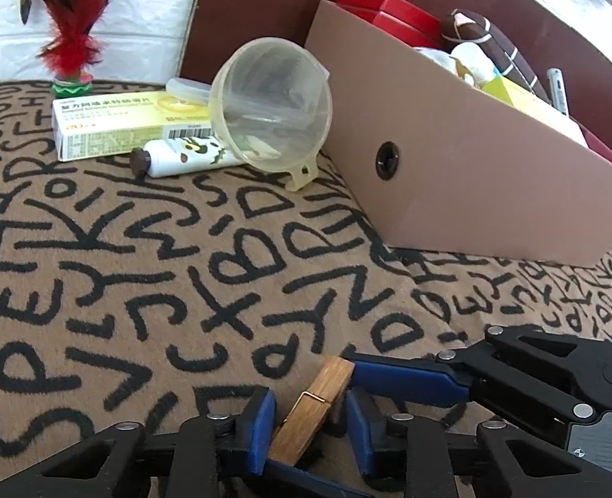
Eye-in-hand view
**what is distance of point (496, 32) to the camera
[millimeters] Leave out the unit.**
288

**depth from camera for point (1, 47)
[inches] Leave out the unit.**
13.0

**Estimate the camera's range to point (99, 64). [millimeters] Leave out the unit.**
389

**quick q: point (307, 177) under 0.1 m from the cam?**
No.

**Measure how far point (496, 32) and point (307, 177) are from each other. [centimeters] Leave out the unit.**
20.4

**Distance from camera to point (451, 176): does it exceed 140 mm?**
Yes.

